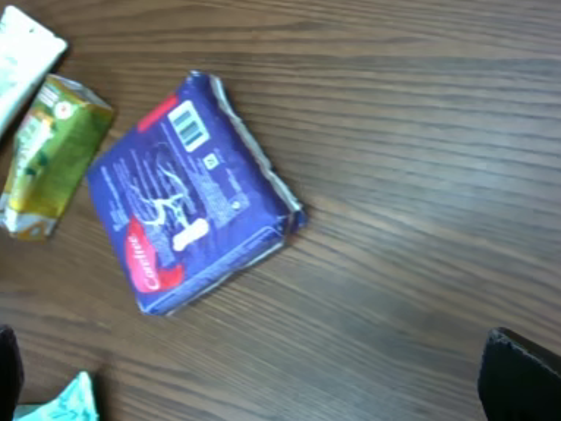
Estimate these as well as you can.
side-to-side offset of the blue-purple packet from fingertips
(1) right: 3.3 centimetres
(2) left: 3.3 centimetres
2
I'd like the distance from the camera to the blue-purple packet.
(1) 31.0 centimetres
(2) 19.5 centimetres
1
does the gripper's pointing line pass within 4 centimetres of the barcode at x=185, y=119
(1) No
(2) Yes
1
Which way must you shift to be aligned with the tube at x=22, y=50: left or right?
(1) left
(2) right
1
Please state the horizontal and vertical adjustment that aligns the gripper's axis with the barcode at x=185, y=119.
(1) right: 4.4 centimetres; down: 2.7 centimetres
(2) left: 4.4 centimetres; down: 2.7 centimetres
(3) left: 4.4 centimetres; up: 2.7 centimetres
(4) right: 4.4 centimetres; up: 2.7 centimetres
2
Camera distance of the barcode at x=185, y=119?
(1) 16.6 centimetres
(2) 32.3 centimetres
2
